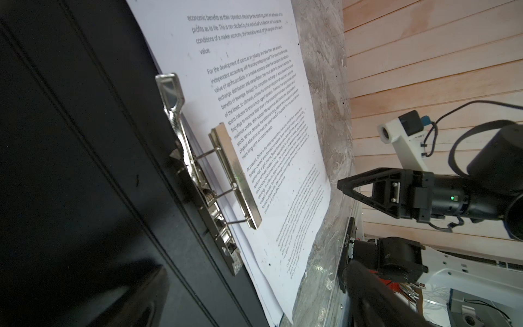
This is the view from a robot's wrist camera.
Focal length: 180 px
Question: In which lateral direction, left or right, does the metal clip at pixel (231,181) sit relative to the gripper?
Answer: The metal clip at pixel (231,181)? left.

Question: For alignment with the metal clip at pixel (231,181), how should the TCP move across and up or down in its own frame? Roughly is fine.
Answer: You'd move 1 cm left and 3 cm up.

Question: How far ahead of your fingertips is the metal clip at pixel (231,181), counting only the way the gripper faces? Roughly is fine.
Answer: Approx. 3 cm.

